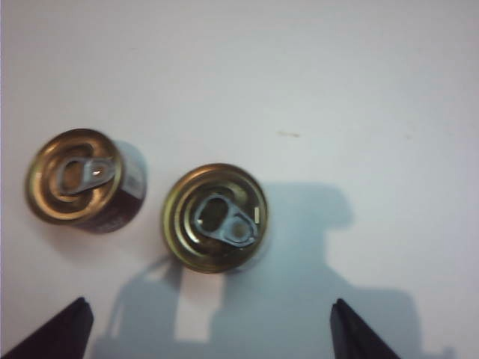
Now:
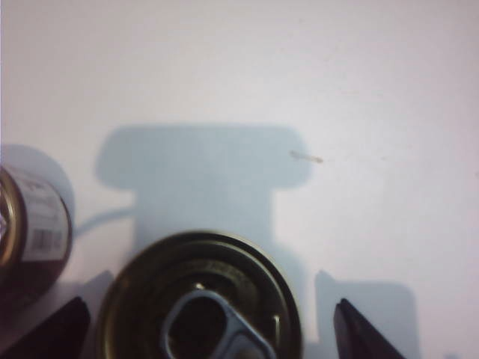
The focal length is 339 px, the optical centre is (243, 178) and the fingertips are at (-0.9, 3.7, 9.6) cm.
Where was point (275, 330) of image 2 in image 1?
[255, 214]
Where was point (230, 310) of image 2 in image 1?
[230, 203]
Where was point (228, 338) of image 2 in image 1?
[230, 217]
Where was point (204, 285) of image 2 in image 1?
[217, 193]
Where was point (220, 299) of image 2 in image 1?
[225, 198]
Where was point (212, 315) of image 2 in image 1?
[221, 207]
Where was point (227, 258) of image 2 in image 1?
[229, 178]
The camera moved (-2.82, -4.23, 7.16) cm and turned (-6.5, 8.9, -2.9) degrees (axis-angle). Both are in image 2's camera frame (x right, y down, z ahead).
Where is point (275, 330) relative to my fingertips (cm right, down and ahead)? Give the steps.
Same point in image 1: (255, 214)
Lens distortion: small
Without the rotation = (255, 214) rotated by (6.5, -8.9, 2.9) degrees = (201, 175)
Shift in y = 175 - 330 = -155 px
Pixels from centre = 175 - 178 = -3 px
Depth = (focal length · move down - pixels from centre · move ahead) / shift = (339 · (-4.23) - (-3) · 7.16) / (-155) = (-1433.97 - (-21.48)) / (-155) = -1412.49 / (-155) = 9.1 cm
Right of the camera = (x - centre x) · depth / focal length = (275 - 243) · 9.1 / 339 = 0.9 cm
Down from the camera = (y - centre y) · depth / focal length = (330 - 178) · 9.1 / 339 = 4.1 cm
Offset = (right, down, depth) - fingertips = (0.9, 4.1, 9.1) - (-0.9, 3.7, 9.6) = (1.8, 0.4, -0.5) cm
Is that point where the fingertips would close? yes
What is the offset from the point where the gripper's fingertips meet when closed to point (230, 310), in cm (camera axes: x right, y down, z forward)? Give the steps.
Same point in image 1: (230, 203)
Lens distortion: small
Without the rotation = (230, 203) rotated by (6.5, -8.9, 2.9) degrees = (176, 162)
Shift in y = 162 - 310 = -148 px
Pixels from centre = 162 - 178 = -16 px
Depth = (focal length · move down - pixels from centre · move ahead) / shift = (339 · (-4.23) - (-16) · 7.16) / (-148) = (-1433.97 - (-114.56)) / (-148) = -1319.41 / (-148) = 8.9 cm
Right of the camera = (x - centre x) · depth / focal length = (230 - 243) · 8.9 / 339 = -0.3 cm
Down from the camera = (y - centre y) · depth / focal length = (310 - 178) · 8.9 / 339 = 3.5 cm
Offset = (right, down, depth) - fingertips = (-0.3, 3.5, 8.9) - (-0.9, 3.7, 9.6) = (0.6, -0.2, -0.7) cm
Is that point where the fingertips would close? yes
